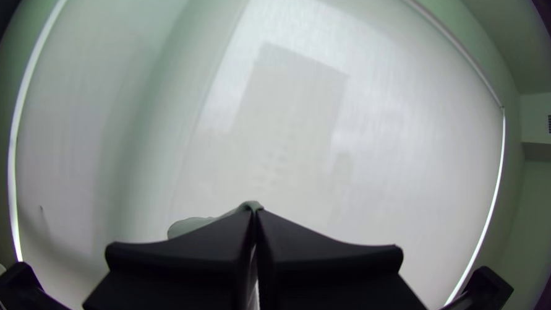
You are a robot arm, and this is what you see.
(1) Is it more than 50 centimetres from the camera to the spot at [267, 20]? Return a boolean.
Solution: False
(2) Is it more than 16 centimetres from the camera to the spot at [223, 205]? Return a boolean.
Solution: True
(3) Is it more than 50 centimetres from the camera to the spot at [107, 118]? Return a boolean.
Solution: False
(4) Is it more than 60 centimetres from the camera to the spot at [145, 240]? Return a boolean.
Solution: False
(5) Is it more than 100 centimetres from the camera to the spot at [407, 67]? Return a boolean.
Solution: False
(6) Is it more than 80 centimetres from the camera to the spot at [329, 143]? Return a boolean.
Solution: False
